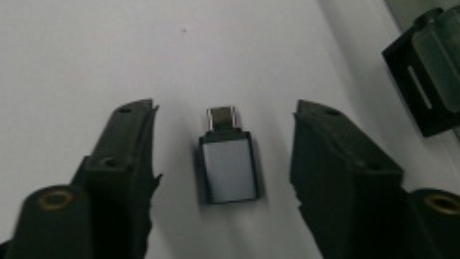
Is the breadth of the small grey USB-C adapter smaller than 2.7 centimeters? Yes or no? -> yes
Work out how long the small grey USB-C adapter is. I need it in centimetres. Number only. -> 2.6
